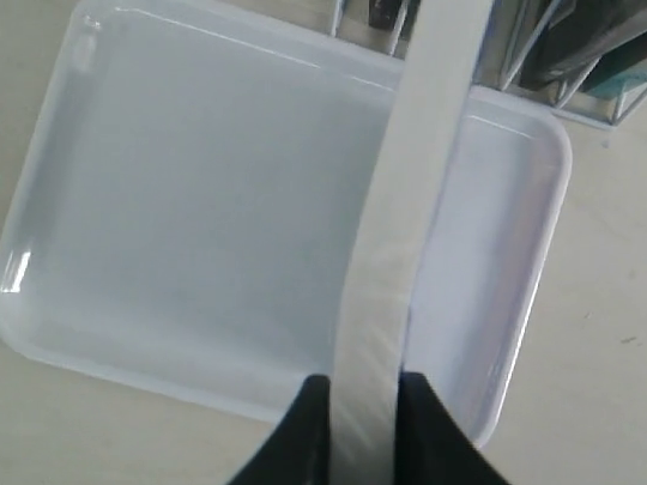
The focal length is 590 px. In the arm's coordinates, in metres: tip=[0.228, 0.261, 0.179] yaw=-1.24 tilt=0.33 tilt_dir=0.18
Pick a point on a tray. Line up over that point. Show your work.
Tray: at (173, 254)
Going straight down, the gripper lands at: (365, 418)
Offset right in the picture ~ -0.084 m
Offset up in the picture ~ 0.028 m
Picture right, in the arm's axes = (cos(yaw), sin(yaw)) = (cos(-1.24), sin(-1.24)) = (0.325, -0.946)
Picture up, in the arm's axes = (-sin(yaw), cos(yaw)) = (0.946, 0.325)
Move = offset right * picture right + offset up * picture up = -0.084 * (0.325, -0.946) + 0.028 * (0.946, 0.325) = (-0.001, 0.089) m
New position = tip + move = (0.228, 0.261) + (-0.001, 0.089) = (0.227, 0.350) m
Distance to move = sqrt((-0.001)**2 + 0.089**2) = 0.089 m
Lined up before the move (within 0.02 m)? 0.089 >= 0.02, so no
